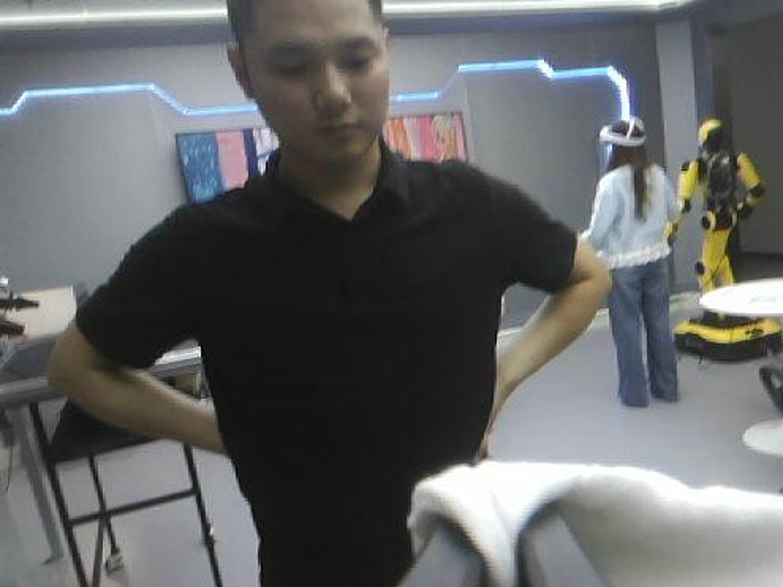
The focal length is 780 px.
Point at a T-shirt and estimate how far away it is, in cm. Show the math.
Location: (342, 331)
Endpoints: (222, 429), (522, 193)
Size in the image = sqrt((522 - 222)^2 + (429 - 193)^2) = 382 px
True size ≈ 49.1 cm
Distance = focal length * true size / size in the image = 780 * 49.1 / 382 = 100.3 cm
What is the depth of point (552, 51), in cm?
563.9
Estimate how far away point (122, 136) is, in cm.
477.5
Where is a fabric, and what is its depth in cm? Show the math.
Location: (638, 299)
Endpoints: (612, 336), (670, 331)
Size in the image = sqrt((670 - 612)^2 + (336 - 331)^2) = 58 px
True size ≈ 30.2 cm
Distance = focal length * true size / size in the image = 780 * 30.2 / 58 = 406.1 cm
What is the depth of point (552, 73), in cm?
566.4
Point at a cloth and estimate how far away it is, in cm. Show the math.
Location: (627, 241)
Endpoints: (594, 207), (666, 225)
Size in the image = sqrt((666 - 594)^2 + (225 - 207)^2) = 74 px
True size ≈ 36.3 cm
Distance = focal length * true size / size in the image = 780 * 36.3 / 74 = 382.6 cm
